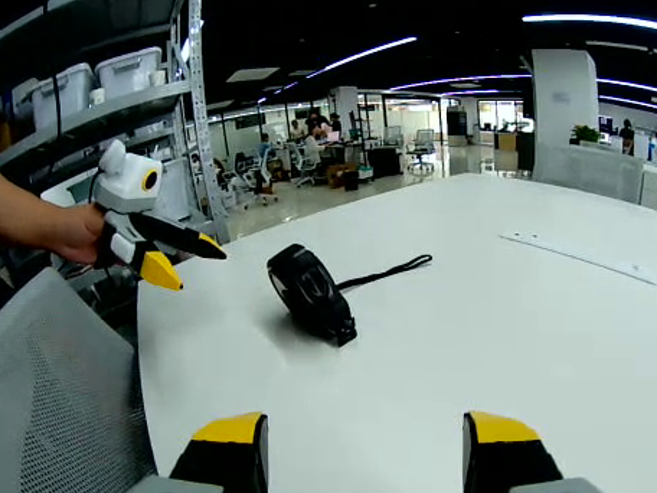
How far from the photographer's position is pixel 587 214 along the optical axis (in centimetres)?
53.0

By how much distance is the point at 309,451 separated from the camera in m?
0.18

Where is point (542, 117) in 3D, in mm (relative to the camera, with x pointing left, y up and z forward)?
(-3379, 2239, 3751)

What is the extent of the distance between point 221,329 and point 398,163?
196.57 inches

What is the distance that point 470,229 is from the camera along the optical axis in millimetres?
525

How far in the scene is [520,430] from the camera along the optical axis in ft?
0.22

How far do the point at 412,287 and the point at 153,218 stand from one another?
34.8 centimetres

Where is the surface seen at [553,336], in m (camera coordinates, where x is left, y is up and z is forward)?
(-0.220, -0.086, 0.229)

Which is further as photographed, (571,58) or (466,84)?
(466,84)

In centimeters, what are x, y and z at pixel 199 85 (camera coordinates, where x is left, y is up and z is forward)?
(47.5, 57.7, 91.3)

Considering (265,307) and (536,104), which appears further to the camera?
(536,104)

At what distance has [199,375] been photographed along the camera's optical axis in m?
0.27

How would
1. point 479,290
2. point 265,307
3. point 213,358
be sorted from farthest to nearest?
point 265,307
point 479,290
point 213,358

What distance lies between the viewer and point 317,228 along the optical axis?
0.66 metres

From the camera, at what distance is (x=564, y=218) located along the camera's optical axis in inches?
20.64

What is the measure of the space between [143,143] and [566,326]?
8.063 feet

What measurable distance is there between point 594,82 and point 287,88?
5.58 metres

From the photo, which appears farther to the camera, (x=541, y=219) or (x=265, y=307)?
(x=541, y=219)

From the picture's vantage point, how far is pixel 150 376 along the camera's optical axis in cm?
27.6

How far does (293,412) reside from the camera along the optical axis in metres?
0.22

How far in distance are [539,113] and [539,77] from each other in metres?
0.67

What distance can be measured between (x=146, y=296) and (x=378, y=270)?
0.41 metres

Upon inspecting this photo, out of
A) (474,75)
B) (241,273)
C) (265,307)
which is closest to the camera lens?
(265,307)
